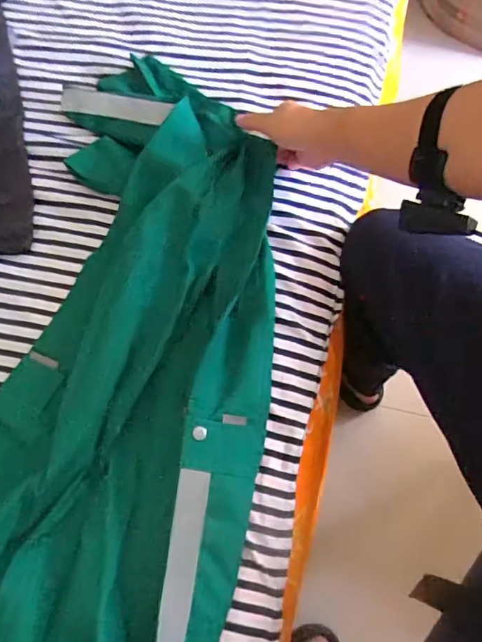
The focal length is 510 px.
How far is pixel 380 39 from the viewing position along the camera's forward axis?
31.02 inches

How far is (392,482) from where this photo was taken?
3.219 feet

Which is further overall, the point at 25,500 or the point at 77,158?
the point at 77,158

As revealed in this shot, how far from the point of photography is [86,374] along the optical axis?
597mm

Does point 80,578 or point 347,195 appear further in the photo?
point 347,195

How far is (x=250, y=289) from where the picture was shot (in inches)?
24.13

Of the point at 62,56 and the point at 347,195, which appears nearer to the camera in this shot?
the point at 347,195

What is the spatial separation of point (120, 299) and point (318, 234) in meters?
0.261

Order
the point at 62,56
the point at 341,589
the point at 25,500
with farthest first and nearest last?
the point at 341,589 → the point at 62,56 → the point at 25,500

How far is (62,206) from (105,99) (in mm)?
170

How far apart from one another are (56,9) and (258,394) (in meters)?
0.736

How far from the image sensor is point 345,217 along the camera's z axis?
670 mm

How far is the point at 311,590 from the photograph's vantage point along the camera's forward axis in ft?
2.972

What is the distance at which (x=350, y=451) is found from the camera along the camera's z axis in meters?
1.007

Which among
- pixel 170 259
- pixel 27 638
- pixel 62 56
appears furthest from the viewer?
pixel 62 56

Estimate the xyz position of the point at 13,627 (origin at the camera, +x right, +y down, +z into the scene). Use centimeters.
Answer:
(-21.3, 28.9, 49.5)

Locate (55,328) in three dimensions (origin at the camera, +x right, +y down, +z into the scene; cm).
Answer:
(-22.3, 1.0, 63.8)

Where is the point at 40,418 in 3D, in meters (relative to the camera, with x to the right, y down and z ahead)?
(-0.221, 0.109, 0.585)

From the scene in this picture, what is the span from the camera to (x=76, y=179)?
2.323ft

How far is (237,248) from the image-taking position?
629mm

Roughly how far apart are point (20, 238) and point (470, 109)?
1.825 feet

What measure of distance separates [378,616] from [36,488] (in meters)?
0.661

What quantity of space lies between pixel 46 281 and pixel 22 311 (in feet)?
0.153
